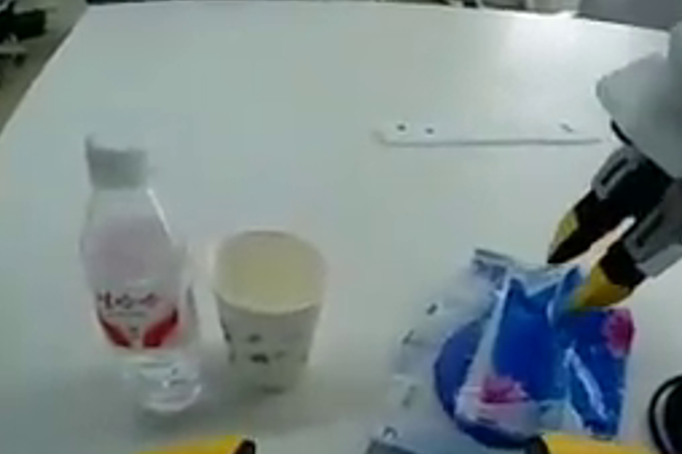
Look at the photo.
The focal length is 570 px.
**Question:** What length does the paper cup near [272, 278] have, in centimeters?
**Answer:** About 9.6 cm

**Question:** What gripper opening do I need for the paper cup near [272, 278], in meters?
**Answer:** About 0.053 m

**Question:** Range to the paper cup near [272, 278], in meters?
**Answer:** About 0.337 m

